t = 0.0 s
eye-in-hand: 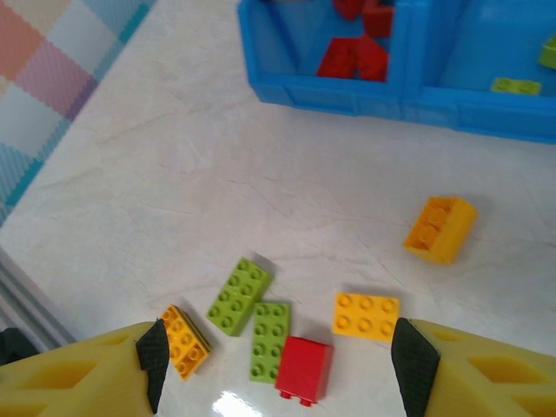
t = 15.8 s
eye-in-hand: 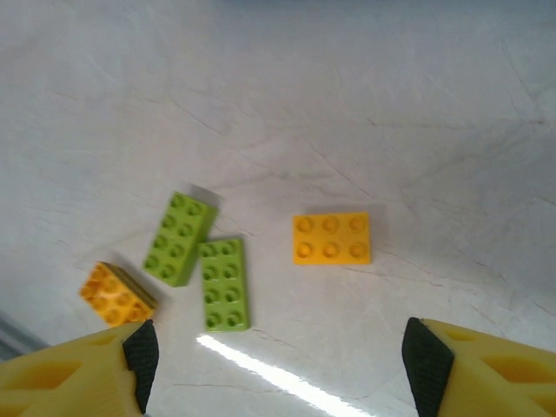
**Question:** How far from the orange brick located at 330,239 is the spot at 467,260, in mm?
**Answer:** The distance is about 82 millimeters.

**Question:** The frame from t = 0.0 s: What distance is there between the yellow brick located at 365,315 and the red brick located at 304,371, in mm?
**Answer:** About 60 millimeters.

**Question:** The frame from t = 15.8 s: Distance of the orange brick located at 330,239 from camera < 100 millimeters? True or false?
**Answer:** false

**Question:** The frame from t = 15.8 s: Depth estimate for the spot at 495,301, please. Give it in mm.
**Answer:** 196 millimeters.

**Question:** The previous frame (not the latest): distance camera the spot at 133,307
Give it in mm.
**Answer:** I'd estimate 364 millimeters.

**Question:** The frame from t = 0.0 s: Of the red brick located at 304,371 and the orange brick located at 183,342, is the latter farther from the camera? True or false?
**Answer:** true

